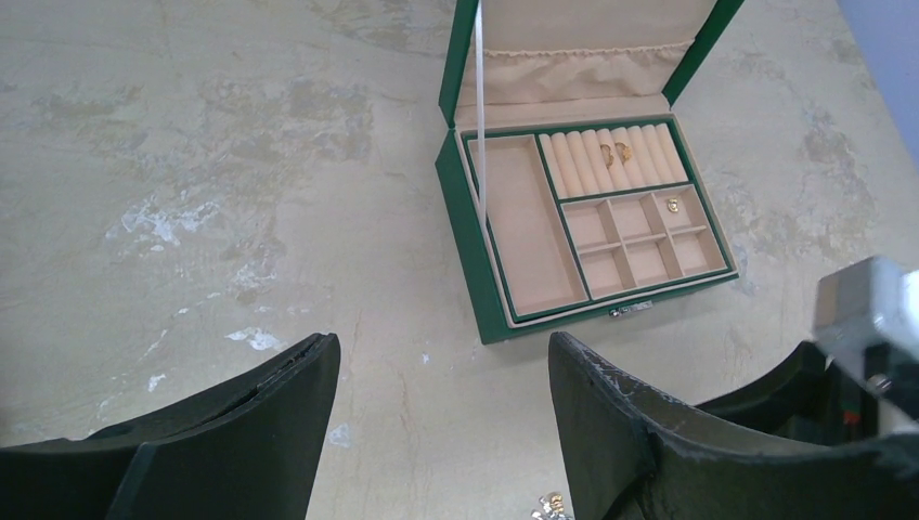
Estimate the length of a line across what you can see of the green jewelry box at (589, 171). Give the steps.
Physical size ≈ 23.9 cm
Endpoints: (438, 171), (697, 171)
Size in pixels = 697 − 438 = 259 px
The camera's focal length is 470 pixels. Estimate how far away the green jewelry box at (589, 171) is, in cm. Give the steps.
Depth = focal length × physical size ÷ size in pixels = 470 × 23.9 ÷ 259 = 43.4 cm
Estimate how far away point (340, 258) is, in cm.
38.0
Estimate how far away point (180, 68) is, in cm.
39.2
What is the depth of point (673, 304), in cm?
45.1
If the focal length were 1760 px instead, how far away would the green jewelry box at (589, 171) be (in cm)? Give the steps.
Depth = focal length × physical size ÷ size in pixels = 1760 × 23.9 ÷ 259 = 162.4 cm
